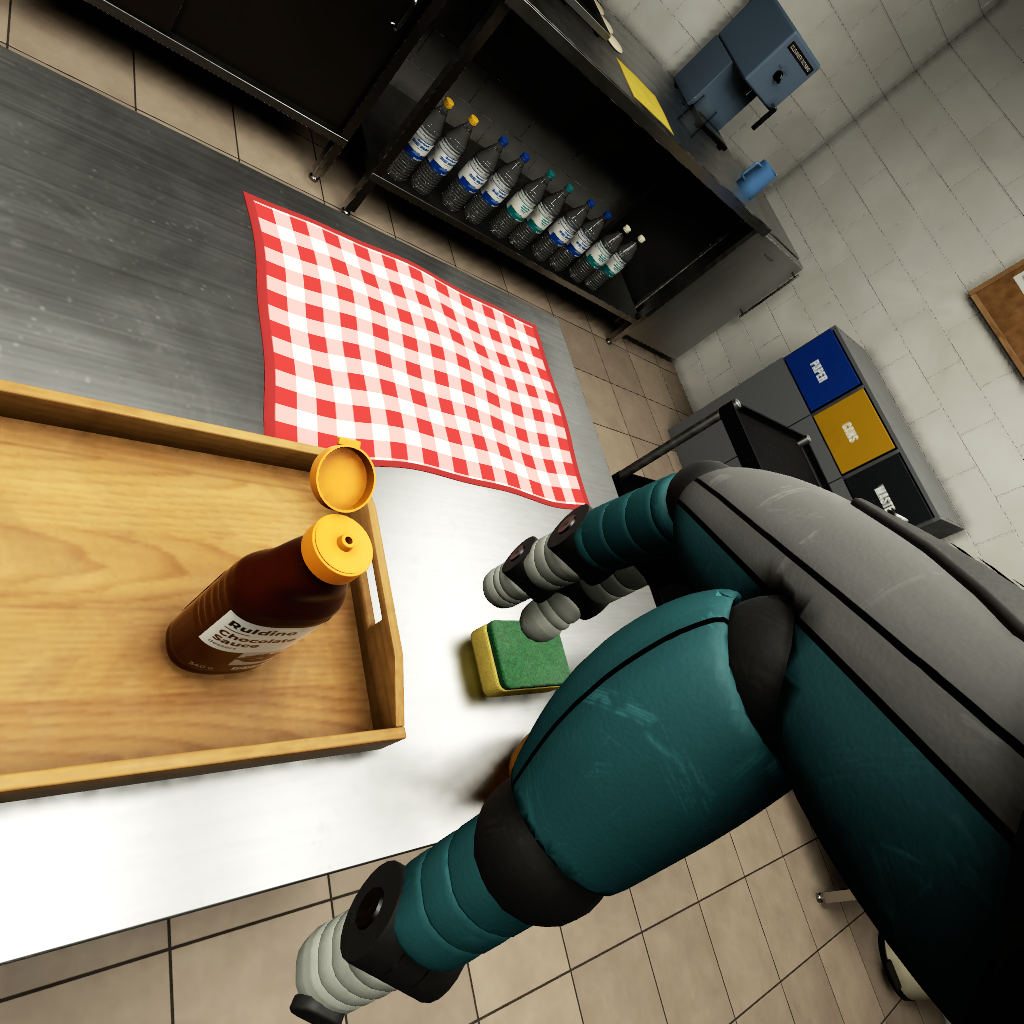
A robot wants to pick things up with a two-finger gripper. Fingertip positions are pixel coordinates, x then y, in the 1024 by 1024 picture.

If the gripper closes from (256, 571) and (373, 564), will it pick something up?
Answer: Yes

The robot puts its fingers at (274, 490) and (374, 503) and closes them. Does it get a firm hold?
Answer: Yes

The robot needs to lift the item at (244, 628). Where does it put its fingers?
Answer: [[276, 466], [349, 602]]

